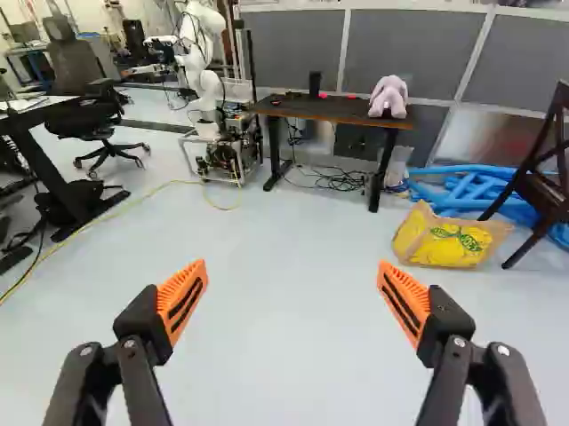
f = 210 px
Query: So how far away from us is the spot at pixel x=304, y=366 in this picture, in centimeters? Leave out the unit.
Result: 85.8
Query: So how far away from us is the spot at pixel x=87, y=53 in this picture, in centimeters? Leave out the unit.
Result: 146.7
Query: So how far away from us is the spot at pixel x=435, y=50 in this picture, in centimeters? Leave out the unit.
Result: 134.3
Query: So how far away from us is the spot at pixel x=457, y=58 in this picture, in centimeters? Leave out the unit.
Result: 133.5
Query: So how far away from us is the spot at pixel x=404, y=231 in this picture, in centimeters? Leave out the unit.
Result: 123.7
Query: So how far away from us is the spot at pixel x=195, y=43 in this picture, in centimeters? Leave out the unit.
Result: 126.4
